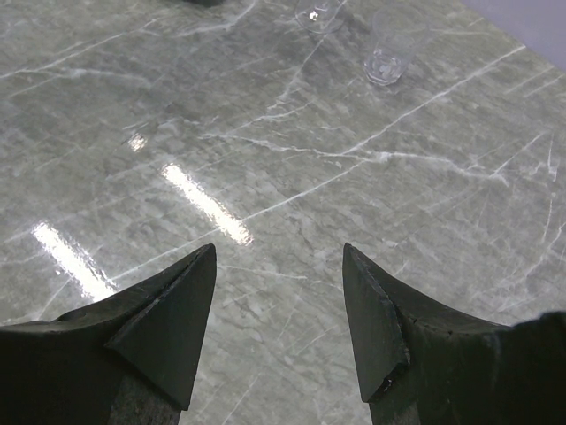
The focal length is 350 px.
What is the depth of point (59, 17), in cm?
44.2
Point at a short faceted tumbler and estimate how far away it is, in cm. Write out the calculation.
Pixel: (400, 26)
Edges: (372, 27), (411, 58)
Size in pixels = √((411 - 372)² + (58 - 27)²) = 50 px
Actual size ≈ 6.8 cm
Distance = focal length · actual size / size in pixels = 350 · 6.8 / 50 = 47.6 cm
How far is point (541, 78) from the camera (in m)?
0.46
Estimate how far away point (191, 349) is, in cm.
11.4
